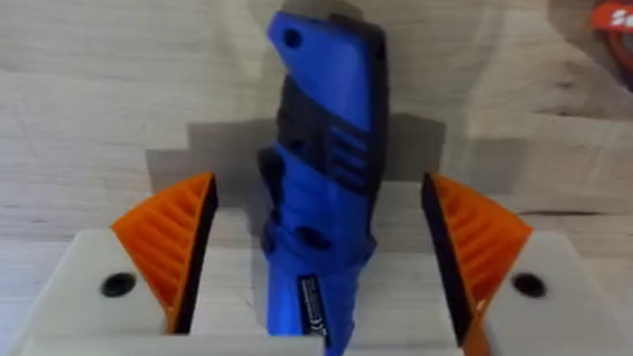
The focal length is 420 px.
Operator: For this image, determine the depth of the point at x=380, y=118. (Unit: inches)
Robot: I'd say 6.4 in.
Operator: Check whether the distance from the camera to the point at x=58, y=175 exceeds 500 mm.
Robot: no
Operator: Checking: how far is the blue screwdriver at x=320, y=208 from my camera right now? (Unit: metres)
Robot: Around 0.175 m.
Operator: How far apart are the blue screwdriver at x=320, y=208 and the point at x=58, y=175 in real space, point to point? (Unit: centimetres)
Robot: About 12.6 cm, straight-line.
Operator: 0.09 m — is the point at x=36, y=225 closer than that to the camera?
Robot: no
